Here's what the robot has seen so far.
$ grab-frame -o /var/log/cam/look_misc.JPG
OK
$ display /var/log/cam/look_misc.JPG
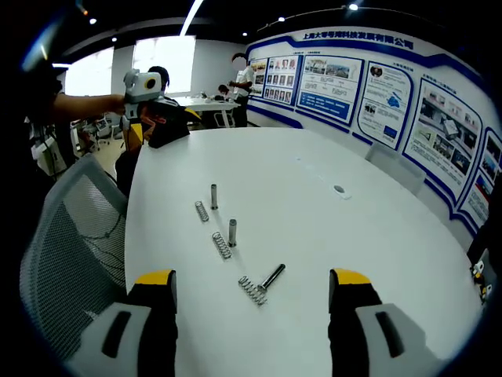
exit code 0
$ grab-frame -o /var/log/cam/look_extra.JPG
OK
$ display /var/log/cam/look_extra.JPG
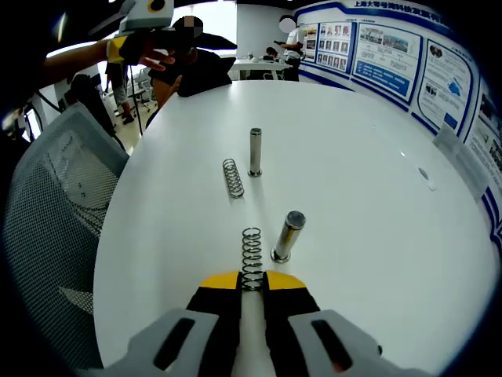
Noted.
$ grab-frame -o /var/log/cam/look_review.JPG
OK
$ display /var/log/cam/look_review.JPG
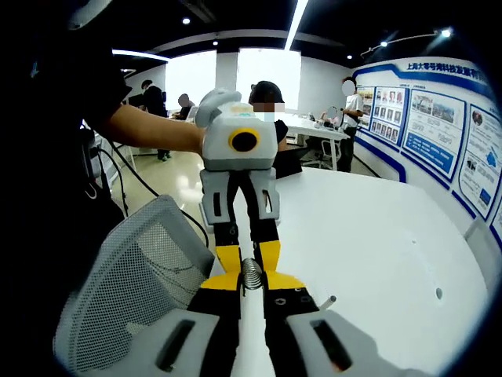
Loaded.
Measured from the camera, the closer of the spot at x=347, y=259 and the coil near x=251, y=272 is the coil near x=251, y=272.
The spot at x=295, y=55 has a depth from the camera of 3.15 meters.
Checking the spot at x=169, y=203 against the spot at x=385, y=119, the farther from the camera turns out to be the spot at x=385, y=119.
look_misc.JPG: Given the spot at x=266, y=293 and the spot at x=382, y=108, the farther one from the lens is the spot at x=382, y=108.
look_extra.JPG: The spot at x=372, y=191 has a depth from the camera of 0.18 meters.
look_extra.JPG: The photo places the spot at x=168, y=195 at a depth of 0.17 meters.
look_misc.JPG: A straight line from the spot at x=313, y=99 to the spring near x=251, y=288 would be 2.87 meters long.
